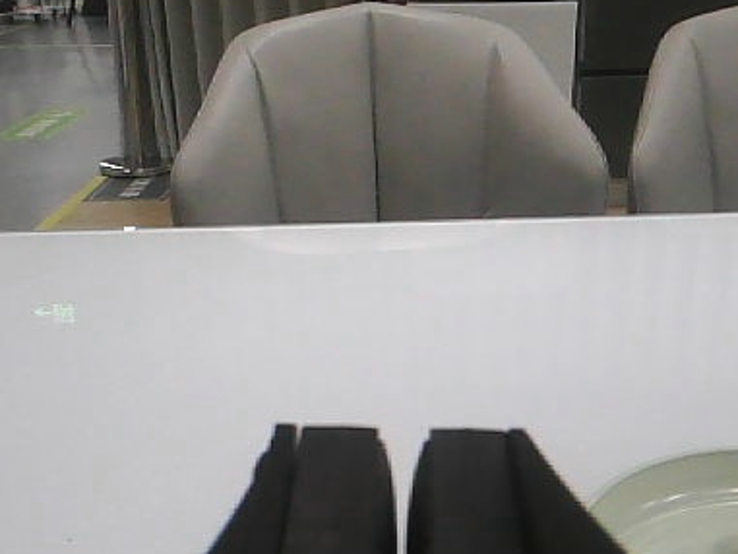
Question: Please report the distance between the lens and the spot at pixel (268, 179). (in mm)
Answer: 1110 mm.

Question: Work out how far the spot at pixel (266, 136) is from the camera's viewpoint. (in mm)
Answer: 1115 mm.

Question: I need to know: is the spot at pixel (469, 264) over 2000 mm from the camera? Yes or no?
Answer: No.

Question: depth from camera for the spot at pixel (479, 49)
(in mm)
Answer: 1138 mm.

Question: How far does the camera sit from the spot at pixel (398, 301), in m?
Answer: 0.705 m.

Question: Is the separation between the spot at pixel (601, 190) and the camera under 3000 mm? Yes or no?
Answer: Yes.

